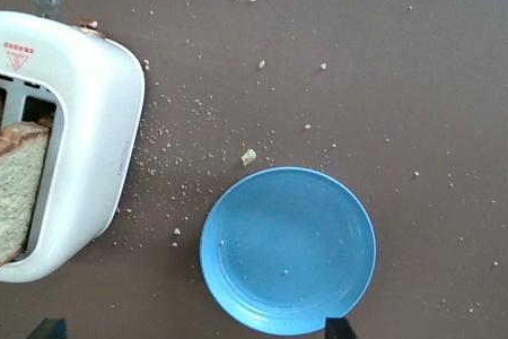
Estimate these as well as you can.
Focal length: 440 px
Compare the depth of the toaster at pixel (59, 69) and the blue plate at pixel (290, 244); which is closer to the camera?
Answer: the toaster
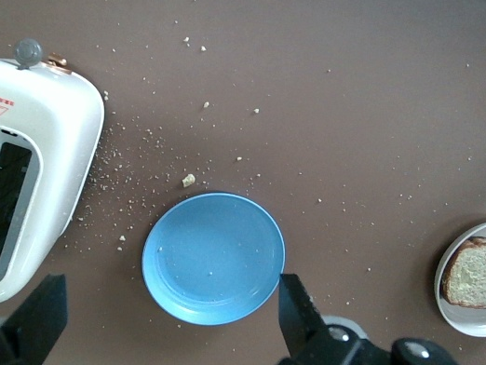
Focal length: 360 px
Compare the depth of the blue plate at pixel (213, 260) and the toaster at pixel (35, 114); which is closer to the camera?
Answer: the toaster
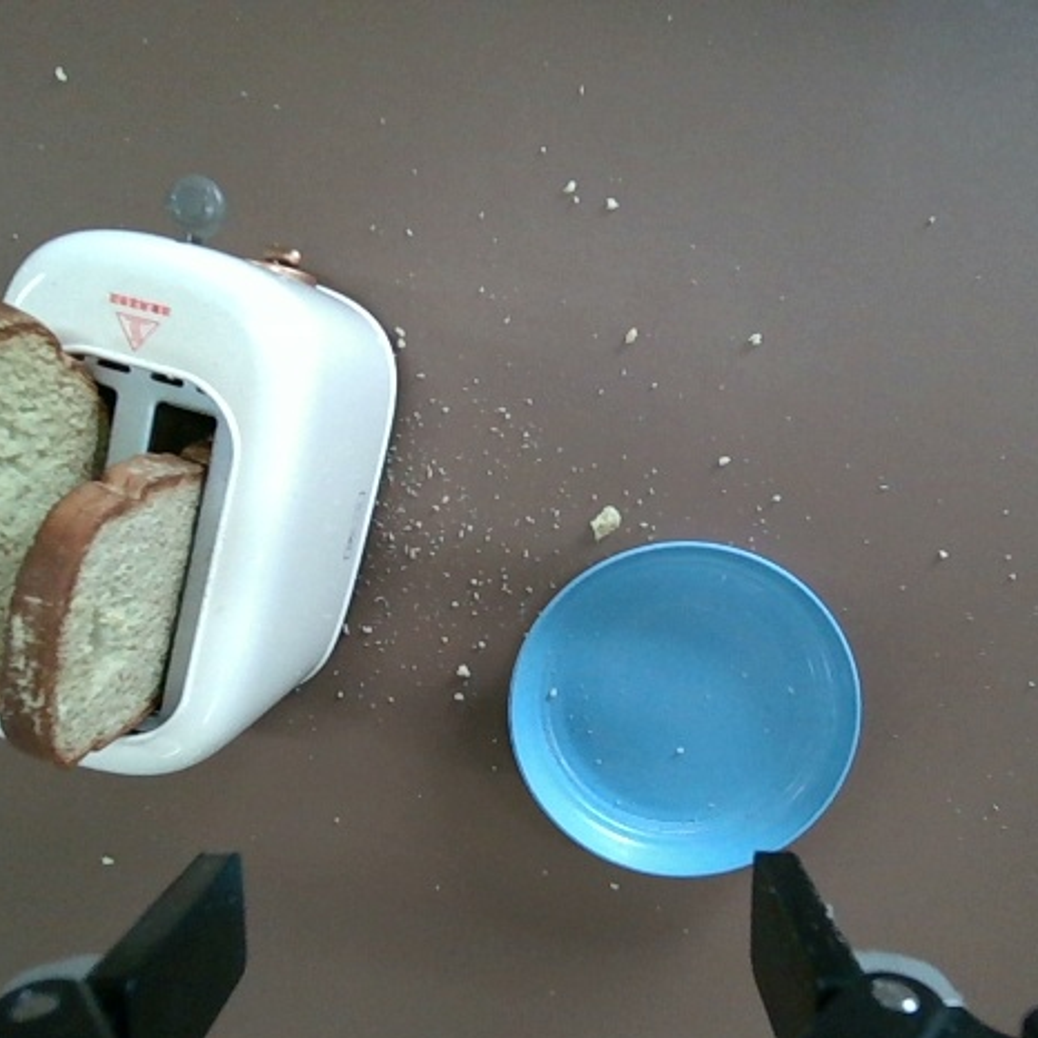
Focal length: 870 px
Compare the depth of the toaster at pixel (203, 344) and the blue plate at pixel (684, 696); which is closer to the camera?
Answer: the toaster
